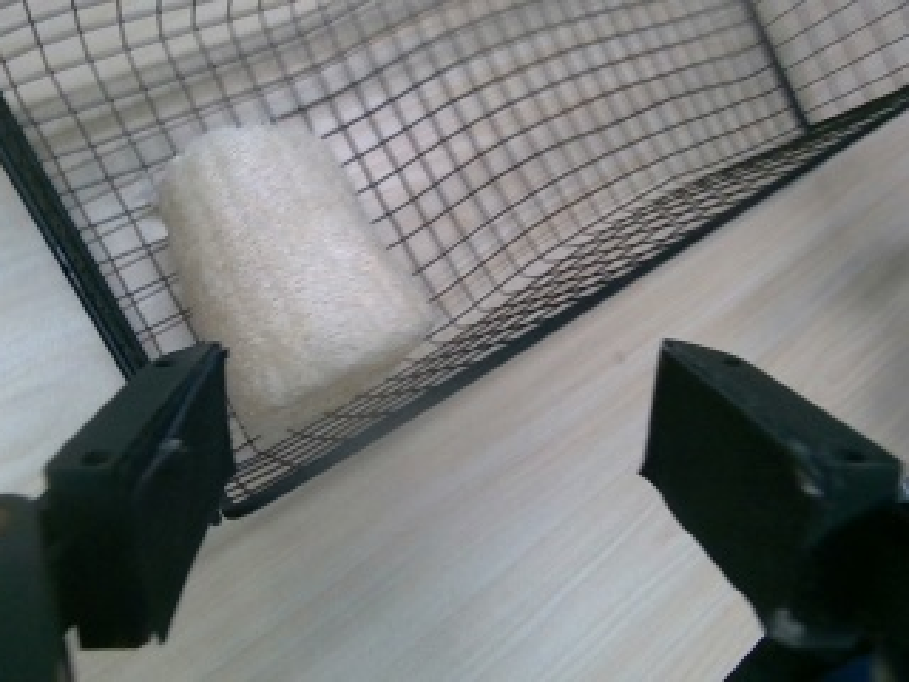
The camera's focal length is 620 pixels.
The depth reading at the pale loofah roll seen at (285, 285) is 0.16 metres.
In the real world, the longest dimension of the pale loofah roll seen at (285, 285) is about 0.08 metres.
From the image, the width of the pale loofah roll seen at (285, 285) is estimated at 0.06 metres.
